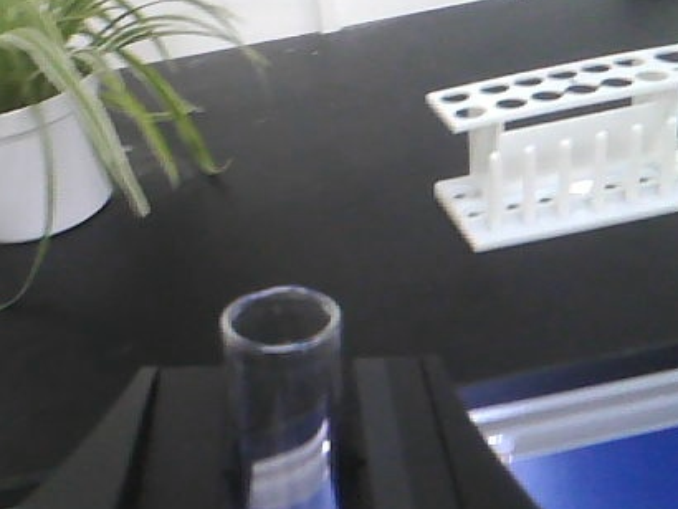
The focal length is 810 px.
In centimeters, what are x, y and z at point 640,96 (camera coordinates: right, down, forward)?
(23.6, -12.5, 65.5)

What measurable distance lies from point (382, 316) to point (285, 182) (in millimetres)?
230

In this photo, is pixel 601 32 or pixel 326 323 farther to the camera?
pixel 601 32

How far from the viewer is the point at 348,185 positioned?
74.8 cm

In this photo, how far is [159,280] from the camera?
651mm

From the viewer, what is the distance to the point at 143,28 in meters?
0.721

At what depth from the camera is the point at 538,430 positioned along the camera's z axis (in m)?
0.593

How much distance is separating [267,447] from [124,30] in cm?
68.5

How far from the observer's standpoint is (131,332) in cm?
59.6

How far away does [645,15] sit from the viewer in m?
1.032

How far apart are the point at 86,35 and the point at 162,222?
0.181 m

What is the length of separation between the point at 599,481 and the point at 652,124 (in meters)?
0.277

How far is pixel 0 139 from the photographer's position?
0.650m

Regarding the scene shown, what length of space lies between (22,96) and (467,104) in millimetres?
360

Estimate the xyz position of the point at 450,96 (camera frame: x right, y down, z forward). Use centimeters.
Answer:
(9.0, -12.7, 65.8)

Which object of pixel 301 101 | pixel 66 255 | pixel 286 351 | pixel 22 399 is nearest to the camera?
pixel 286 351

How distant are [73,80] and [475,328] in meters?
0.330

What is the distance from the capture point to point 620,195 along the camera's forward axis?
2.189 feet

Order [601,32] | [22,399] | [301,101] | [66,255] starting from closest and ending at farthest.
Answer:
1. [22,399]
2. [66,255]
3. [301,101]
4. [601,32]

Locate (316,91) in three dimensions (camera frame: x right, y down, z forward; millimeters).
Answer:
(-25, -191, 945)

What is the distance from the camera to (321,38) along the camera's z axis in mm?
1104

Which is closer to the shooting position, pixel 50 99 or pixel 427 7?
pixel 50 99

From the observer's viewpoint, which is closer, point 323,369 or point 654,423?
point 323,369
